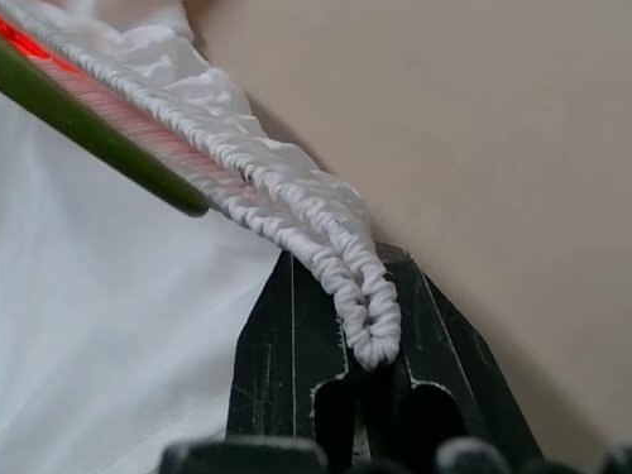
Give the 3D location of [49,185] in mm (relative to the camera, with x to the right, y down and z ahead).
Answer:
(-111, -22, 204)

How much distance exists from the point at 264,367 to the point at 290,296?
0.036ft

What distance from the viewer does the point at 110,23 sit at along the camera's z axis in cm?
20.2

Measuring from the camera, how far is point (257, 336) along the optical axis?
6.2cm

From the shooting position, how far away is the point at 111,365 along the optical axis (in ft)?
0.50

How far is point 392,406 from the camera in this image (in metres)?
0.06

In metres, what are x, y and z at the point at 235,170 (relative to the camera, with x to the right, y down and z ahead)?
(-0.012, -0.010, 0.077)

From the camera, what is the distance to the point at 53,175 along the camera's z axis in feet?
0.67

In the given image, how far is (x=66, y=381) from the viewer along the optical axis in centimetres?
15.5

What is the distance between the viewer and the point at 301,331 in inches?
2.46

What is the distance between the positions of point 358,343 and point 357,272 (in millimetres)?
10

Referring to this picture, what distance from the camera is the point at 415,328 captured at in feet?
0.21

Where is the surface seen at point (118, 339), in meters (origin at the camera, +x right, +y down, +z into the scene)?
(-0.062, 0.032, 0.155)

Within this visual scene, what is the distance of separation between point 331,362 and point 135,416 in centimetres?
10.2

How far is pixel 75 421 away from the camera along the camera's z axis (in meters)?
0.15
